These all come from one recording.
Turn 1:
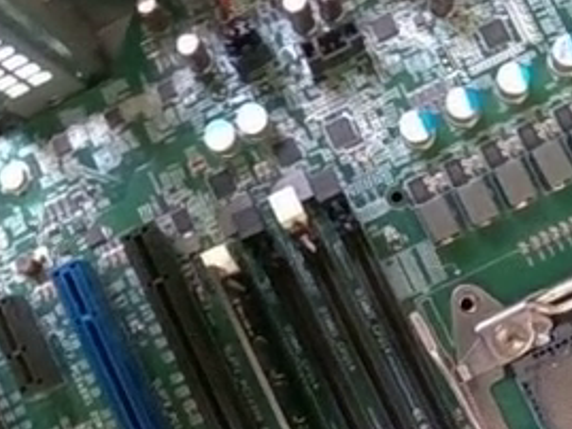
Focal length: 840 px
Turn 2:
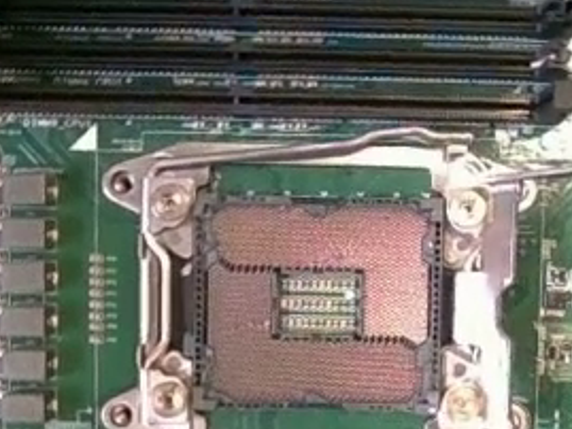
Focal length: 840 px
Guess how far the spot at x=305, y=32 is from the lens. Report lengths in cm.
20.5
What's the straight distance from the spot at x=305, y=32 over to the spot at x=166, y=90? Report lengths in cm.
3.5
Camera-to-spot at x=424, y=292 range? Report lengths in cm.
19.6
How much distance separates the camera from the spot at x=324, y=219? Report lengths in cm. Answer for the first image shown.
21.3
